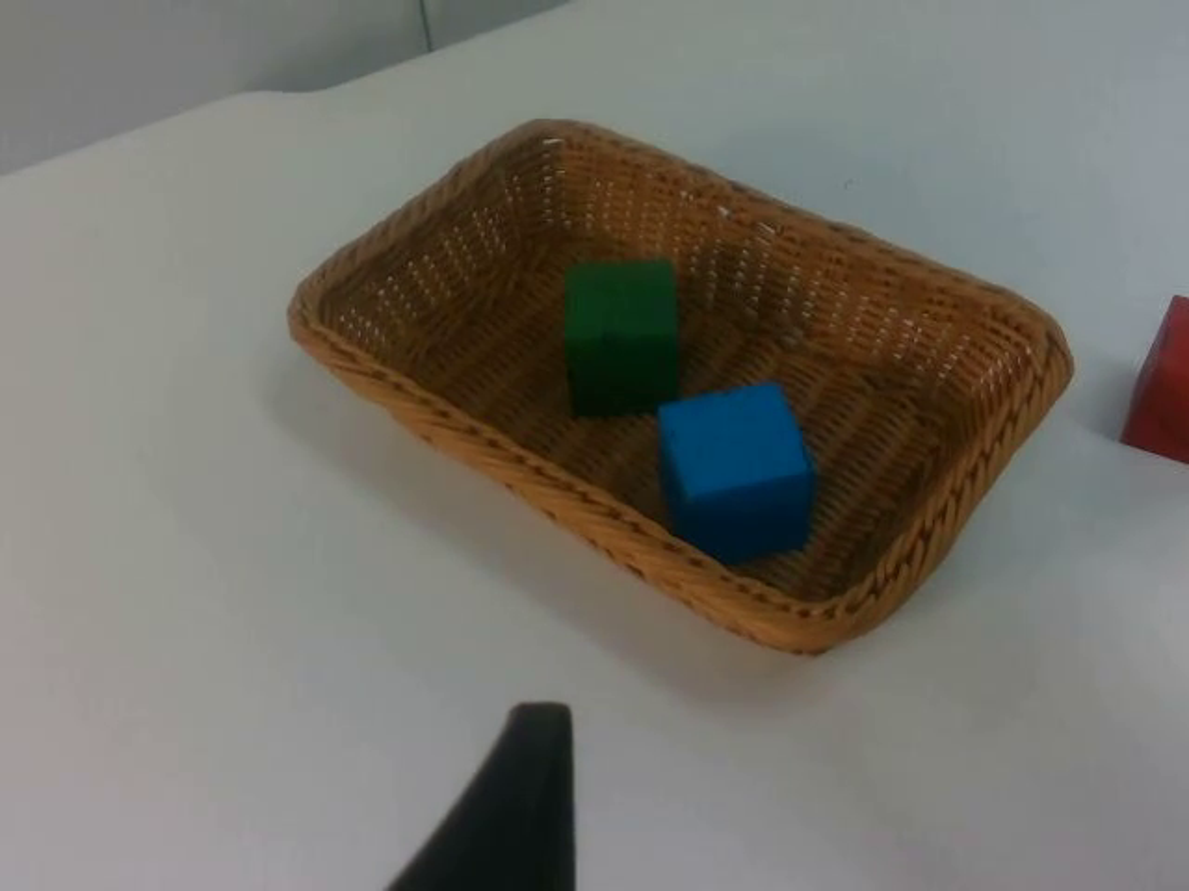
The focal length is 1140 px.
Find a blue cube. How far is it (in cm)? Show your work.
Pixel: (736, 464)
Edges: (720, 394), (754, 557)
Apparent size = sqrt((754 - 720)^2 + (557 - 394)^2) = 167 px
True size: about 6.7 cm
Distance = focal length * true size / apparent size = 1140 * 6.7 / 167 = 45.7 cm
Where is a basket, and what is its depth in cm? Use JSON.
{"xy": [918, 372], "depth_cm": 50.8}
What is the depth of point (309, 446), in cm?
53.2
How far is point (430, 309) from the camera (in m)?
0.556
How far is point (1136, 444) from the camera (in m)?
0.506
